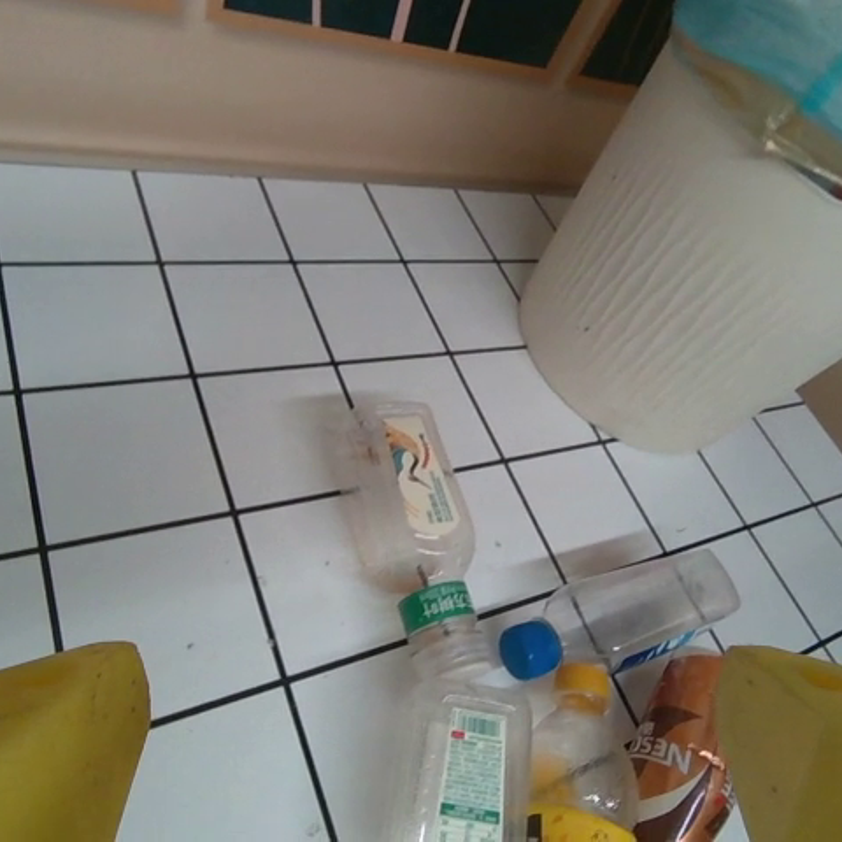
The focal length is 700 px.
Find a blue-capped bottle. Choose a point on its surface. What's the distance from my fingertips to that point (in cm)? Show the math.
Where the fingertips would meet: pixel (431, 677), depth: about 9.4 cm
Blue-capped bottle: pixel (621, 618), depth: about 41.9 cm
Ahead = object depth - fingertip depth = 41.9 - 9.4 = 32.5 cm
Right of the fingertips: about 12.0 cm
Down from the fingertips: about 8.3 cm
Straight-line distance = sqrt(ahead^2 + right^2 + down^2) = sqrt(32.5^2 + 12.0^2 + 8.3^2) = 35.6 cm
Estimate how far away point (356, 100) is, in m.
0.60
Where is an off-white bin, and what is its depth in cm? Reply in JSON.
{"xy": [702, 279], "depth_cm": 44.4}
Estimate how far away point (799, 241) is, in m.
0.40
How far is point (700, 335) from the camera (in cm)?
47.1
